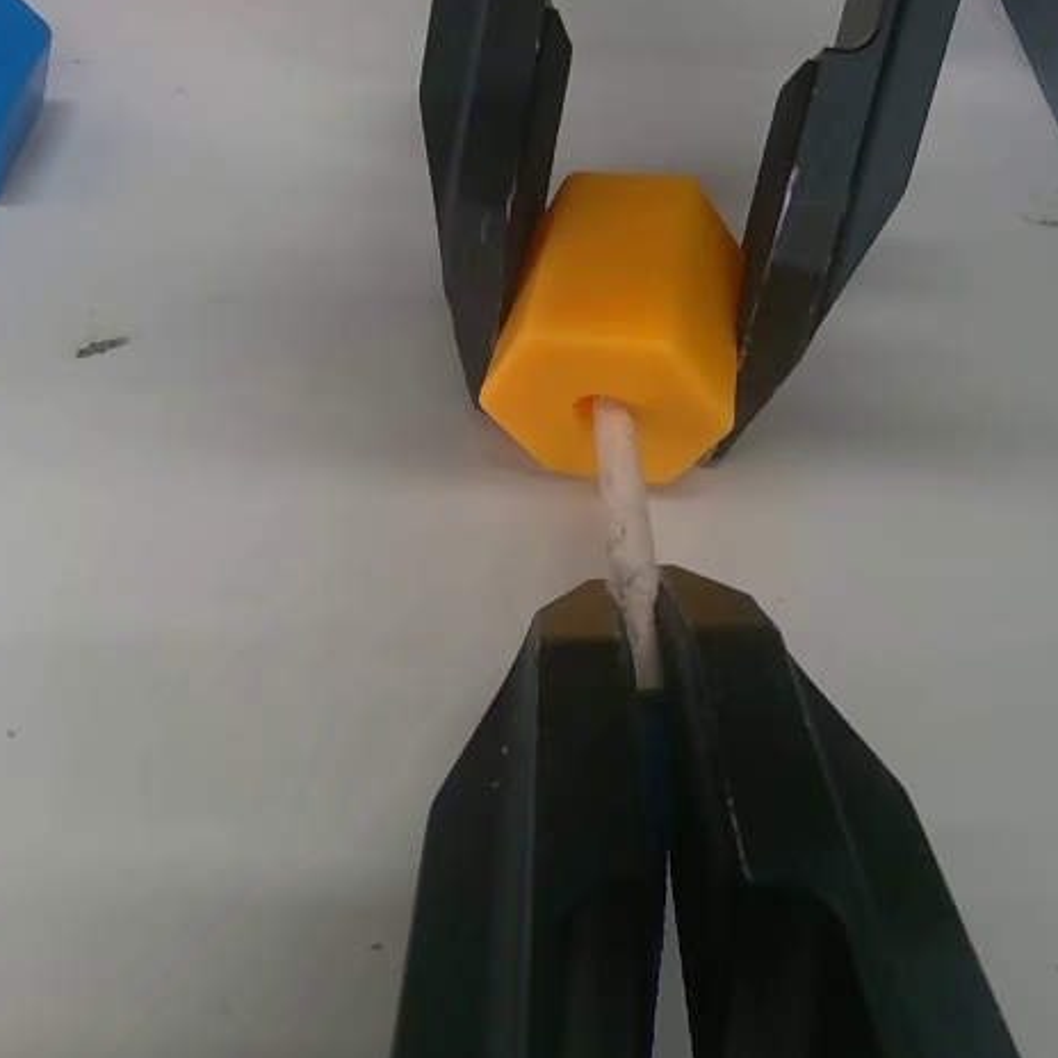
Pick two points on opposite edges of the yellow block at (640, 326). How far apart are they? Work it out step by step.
Physical span ≈ 2.7 cm
Edges: (511, 316), (736, 335)
Span in the image = √((736 − 511)² + (335 − 316)²) = 226 px
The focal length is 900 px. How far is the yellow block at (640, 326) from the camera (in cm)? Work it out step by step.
Depth = focal length × physical span / span in the image = 900 × 2.7 / 226 = 10.8 cm
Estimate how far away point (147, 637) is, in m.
0.111
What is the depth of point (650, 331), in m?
0.097
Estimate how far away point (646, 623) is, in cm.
9.2
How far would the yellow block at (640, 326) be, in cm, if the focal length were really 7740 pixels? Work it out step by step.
Depth = focal length × physical span / span in the image = 7740 × 2.7 / 226 = 92.5 cm
